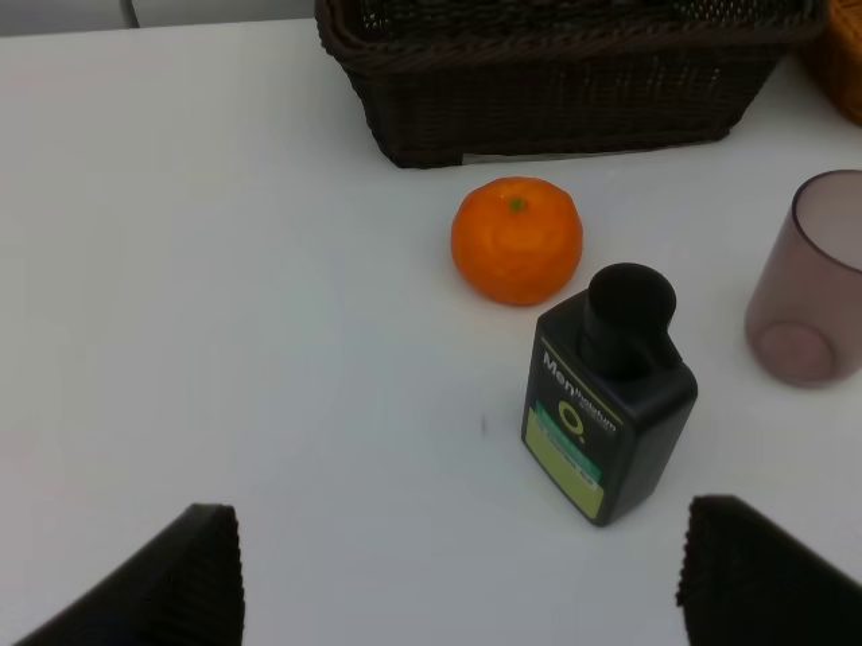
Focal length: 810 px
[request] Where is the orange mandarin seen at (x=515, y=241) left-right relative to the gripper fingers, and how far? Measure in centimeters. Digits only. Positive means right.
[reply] +3.9
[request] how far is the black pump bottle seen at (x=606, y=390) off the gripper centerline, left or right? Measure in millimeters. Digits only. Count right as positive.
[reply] +63
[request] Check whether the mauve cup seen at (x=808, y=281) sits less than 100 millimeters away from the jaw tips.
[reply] no
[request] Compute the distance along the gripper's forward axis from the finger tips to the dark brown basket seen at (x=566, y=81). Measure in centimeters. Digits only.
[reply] 40.0
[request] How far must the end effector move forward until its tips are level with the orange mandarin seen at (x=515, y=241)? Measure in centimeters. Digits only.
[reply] 31.7
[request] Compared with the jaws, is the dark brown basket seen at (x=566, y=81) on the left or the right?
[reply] right
